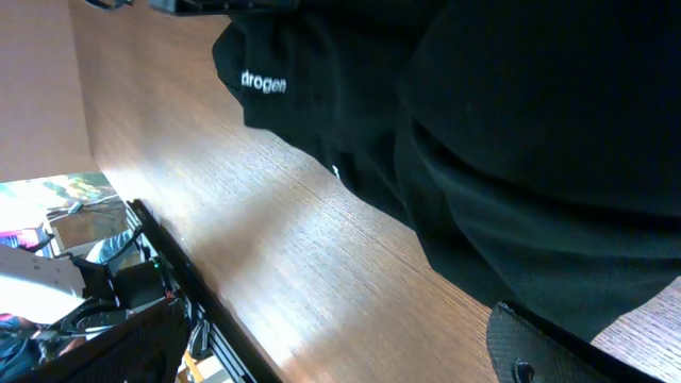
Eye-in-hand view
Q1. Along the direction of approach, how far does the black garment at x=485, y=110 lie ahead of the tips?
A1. 7.9 cm from the fingertips.

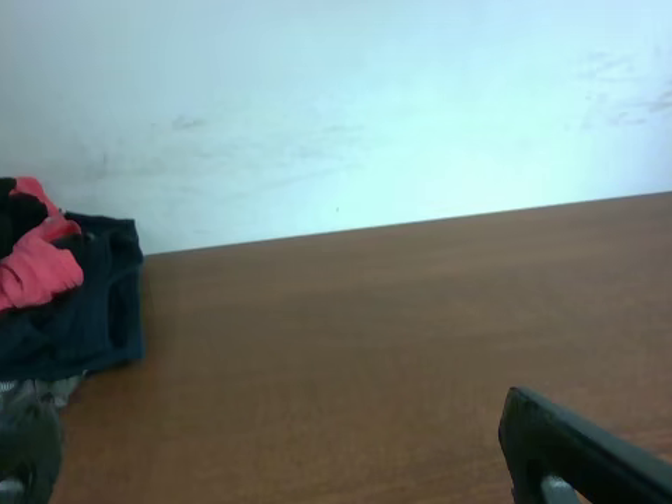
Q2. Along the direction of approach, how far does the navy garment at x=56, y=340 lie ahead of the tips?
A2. 23.0 cm from the fingertips.

